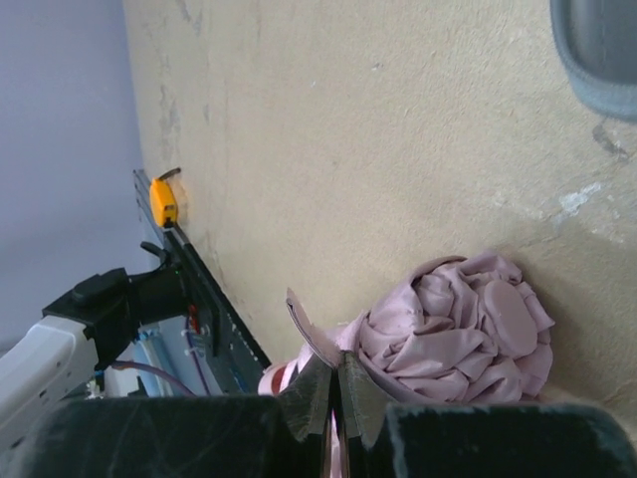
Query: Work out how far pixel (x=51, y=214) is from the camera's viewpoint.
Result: From the lens, pixel (x=51, y=214) is about 0.714 meters away.
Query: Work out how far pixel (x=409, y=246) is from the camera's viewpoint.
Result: From the lens, pixel (x=409, y=246) is about 0.189 meters away.
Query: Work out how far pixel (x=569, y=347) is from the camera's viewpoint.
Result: From the lens, pixel (x=569, y=347) is about 0.131 meters away.
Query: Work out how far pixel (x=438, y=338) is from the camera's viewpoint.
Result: From the lens, pixel (x=438, y=338) is about 0.124 meters away.
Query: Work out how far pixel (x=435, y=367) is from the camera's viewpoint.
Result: From the lens, pixel (x=435, y=367) is about 0.121 meters away.
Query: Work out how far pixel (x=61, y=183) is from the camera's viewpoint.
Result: From the lens, pixel (x=61, y=183) is about 0.701 meters away.
